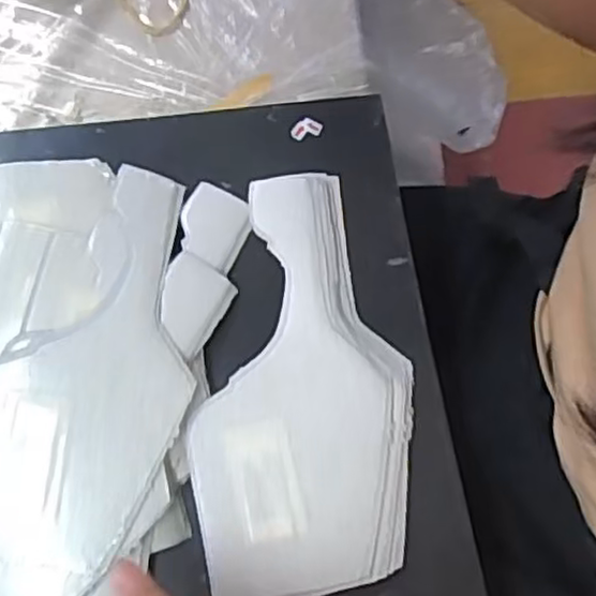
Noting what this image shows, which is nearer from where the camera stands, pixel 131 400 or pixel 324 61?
pixel 131 400

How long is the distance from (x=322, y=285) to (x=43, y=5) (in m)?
0.256

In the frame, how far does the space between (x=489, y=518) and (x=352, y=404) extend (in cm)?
14.5

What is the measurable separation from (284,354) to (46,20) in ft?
0.864

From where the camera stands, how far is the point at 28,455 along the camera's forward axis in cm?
34.0

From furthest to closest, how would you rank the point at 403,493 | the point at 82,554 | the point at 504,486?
the point at 504,486 > the point at 403,493 > the point at 82,554

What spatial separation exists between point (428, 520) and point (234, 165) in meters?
0.216

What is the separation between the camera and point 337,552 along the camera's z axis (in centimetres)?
35.9

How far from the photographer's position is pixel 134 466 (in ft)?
1.142

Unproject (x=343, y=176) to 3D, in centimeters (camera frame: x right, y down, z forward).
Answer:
(2.5, -7.0, 42.2)

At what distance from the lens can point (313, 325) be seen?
0.387 meters

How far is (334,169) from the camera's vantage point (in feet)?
1.385

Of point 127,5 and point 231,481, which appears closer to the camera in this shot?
point 231,481

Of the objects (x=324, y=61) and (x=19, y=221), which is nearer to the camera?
(x=19, y=221)

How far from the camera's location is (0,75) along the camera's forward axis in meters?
0.434

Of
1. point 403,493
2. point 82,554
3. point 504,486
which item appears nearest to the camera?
point 82,554

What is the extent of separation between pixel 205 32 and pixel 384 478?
0.289 m

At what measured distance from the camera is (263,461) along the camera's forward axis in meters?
0.361

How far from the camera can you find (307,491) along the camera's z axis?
0.361 m

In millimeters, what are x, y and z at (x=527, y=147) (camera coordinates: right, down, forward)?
(182, -121, 603)

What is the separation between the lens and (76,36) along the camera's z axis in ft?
1.452

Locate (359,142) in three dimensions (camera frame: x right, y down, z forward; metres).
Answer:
(0.034, -0.091, 0.427)

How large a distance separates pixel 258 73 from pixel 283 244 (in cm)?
12.4
